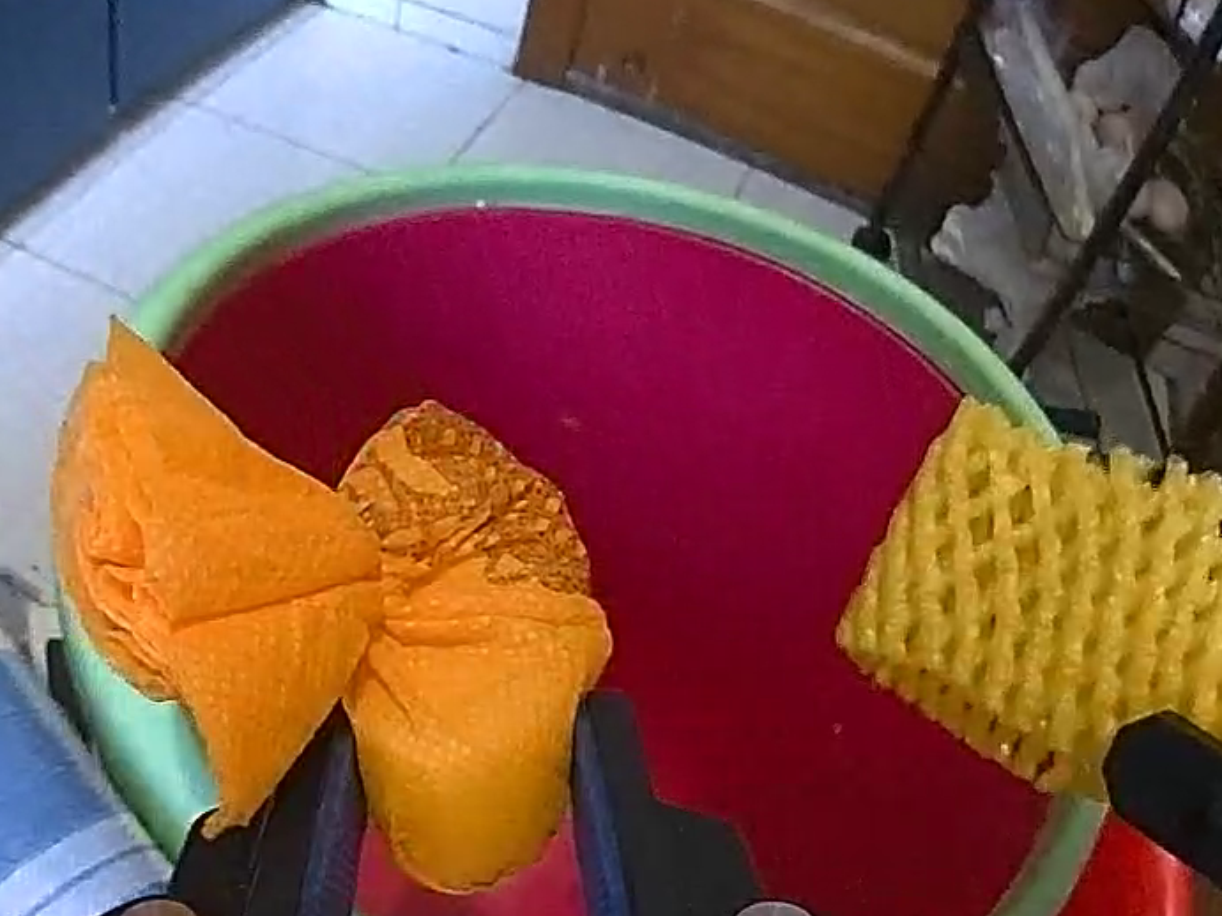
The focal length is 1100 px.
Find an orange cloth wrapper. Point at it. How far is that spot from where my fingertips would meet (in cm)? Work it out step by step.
Where the fingertips would meet: at (475, 719), depth ~ 13.1 cm
Orange cloth wrapper: at (252, 596), depth ~ 10.2 cm
Forward = object depth - fingertip depth = 10.2 - 13.1 = -2.9 cm
Right of the fingertips ~ -2.1 cm
Down from the fingertips ~ -1.9 cm
Straight-line distance = sqrt(forward**2 + right**2 + down**2) = sqrt((-2.9)**2 + (-2.1)**2 + (-1.9)**2) = 4.1 cm
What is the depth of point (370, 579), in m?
0.115
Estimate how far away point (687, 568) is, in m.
0.383
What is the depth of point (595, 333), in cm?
33.3
